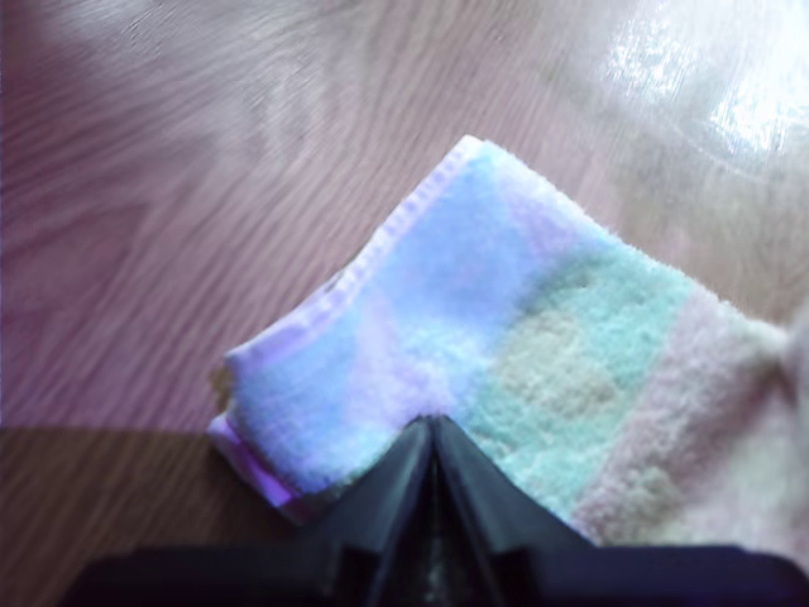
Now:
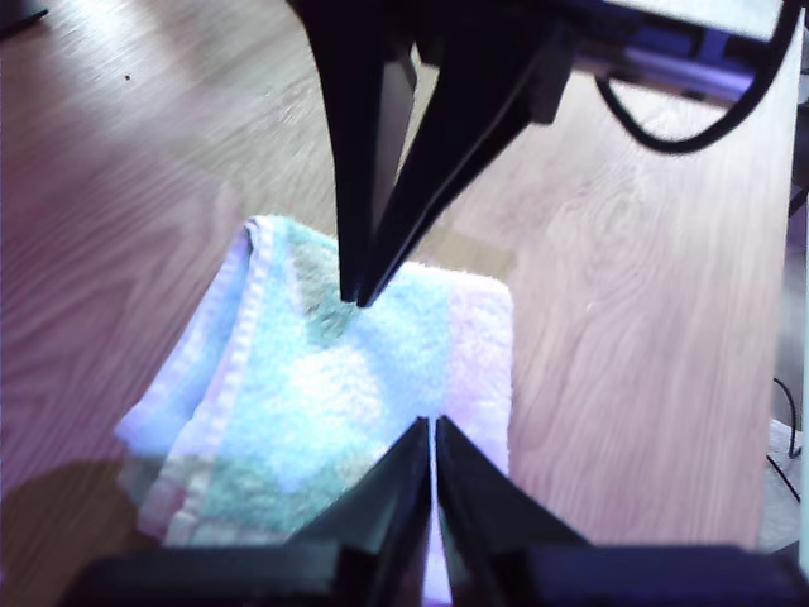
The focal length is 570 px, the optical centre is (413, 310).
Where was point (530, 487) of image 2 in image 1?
[796, 545]
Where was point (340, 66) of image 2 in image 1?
moved
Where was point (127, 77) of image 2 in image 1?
out of view
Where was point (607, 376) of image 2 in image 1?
out of view
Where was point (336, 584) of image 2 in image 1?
on the gripper
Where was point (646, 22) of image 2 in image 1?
out of view
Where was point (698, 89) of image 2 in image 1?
out of view
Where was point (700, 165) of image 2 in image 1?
out of view
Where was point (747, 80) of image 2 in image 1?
out of view
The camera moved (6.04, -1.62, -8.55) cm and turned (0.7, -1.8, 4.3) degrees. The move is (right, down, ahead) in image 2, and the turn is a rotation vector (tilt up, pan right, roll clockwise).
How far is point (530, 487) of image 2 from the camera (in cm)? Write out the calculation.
In image 1: (796, 545)
Lens distortion: small
Without the rotation = (796, 545) rotated by (-0.7, 1.8, -4.3) degrees = (842, 528)
Parallax in x = 842 − 530 = 312 px
Pixels from centre = 842 − 413 = 429 px
Depth = (focal length × move right − pixels from centre × move ahead) / parallax = (570 × 6.04 − 429 × (-8.55)) / 312 = (3442.8 − (-3667.95)) / 312 = 7110.75 / 312 = 22.8 cm
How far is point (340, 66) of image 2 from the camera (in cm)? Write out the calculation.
In image 1: it moved, so can't triangulate
Estimated depth ≈ 14.9 cm
